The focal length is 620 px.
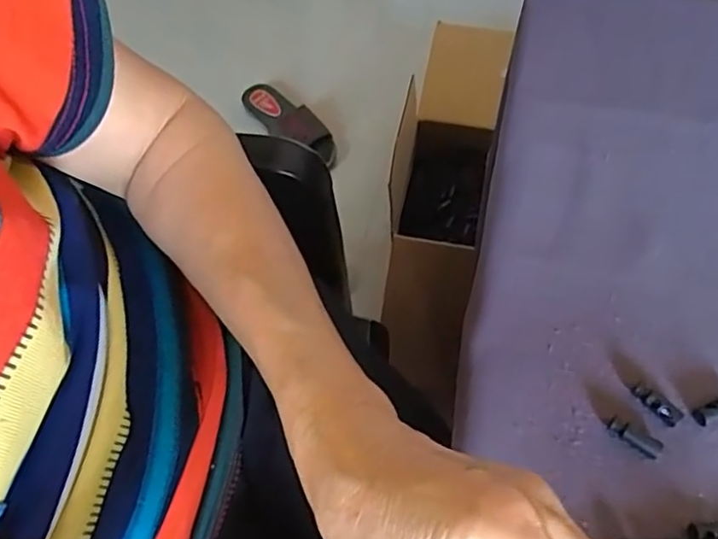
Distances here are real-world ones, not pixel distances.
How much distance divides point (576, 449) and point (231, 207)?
0.203 metres

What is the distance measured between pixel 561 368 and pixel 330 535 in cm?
15.7

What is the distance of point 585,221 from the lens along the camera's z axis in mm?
357

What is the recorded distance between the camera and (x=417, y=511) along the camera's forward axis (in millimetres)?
195

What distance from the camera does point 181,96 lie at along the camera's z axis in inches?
12.68

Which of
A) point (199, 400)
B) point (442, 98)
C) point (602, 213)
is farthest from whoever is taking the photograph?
point (442, 98)

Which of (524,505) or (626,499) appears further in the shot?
(626,499)

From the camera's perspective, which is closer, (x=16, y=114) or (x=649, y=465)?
(x=16, y=114)

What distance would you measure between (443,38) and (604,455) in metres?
0.788

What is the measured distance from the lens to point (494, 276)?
345 mm

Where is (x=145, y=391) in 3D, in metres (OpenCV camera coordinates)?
(-0.101, 0.058, 0.296)

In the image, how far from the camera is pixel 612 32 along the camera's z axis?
46.2 centimetres

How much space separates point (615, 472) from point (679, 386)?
5.6 cm

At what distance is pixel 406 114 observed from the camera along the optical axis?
780mm

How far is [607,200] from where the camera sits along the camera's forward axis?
0.360 metres

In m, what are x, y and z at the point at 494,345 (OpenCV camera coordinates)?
(0.071, 0.039, 0.322)

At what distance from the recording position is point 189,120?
32.0 cm

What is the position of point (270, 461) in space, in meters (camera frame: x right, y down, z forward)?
(-0.053, 0.115, 0.376)

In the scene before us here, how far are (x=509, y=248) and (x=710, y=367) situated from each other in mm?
117

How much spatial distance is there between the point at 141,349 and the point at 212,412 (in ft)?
0.173

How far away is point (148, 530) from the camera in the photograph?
0.291m

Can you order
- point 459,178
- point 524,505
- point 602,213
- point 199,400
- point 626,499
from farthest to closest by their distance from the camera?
point 459,178 > point 602,213 > point 199,400 > point 626,499 > point 524,505

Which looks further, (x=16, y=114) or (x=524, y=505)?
(x=16, y=114)
